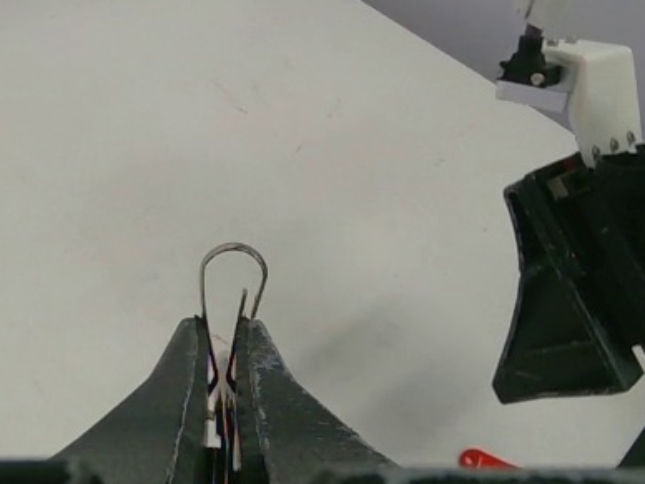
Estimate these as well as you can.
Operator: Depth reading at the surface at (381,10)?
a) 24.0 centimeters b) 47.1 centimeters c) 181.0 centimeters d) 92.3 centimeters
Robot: d
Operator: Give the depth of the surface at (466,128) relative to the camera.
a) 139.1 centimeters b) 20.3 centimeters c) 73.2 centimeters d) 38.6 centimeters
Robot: c
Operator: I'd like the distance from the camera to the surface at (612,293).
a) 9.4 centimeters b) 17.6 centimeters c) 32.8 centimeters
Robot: c
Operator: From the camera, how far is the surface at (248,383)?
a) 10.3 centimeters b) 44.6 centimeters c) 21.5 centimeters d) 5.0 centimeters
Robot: a
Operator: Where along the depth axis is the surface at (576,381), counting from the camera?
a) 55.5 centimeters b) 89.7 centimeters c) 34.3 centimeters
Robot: c
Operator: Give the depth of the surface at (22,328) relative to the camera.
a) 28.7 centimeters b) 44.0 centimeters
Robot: b
